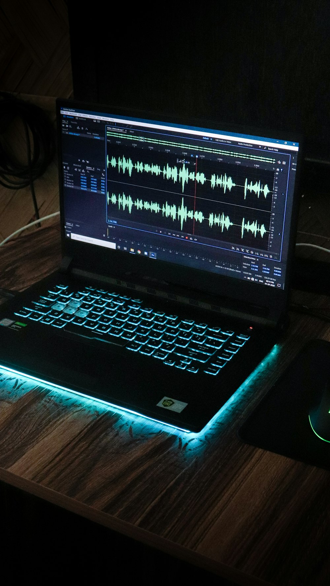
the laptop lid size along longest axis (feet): 1.1
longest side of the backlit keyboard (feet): 0.9
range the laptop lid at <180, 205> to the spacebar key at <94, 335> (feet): 0.7
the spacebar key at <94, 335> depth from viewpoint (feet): 3.9
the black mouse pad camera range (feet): 3.6
